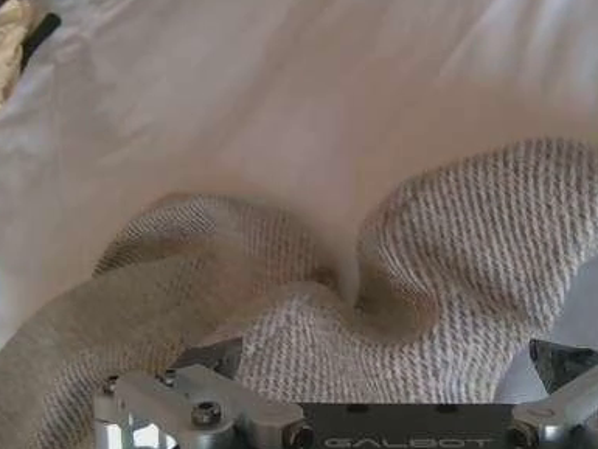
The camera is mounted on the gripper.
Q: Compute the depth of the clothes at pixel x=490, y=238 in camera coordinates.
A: ~9.9 in
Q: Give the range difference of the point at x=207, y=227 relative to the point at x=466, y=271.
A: ~5.5 in
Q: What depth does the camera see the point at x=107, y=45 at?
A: ~37.6 in
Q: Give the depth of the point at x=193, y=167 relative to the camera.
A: ~23.2 in
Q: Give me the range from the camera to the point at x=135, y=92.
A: ~30.5 in
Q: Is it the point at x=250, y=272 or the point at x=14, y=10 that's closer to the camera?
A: The point at x=250, y=272
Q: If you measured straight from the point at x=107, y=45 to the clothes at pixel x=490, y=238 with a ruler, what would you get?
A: ~33.2 in
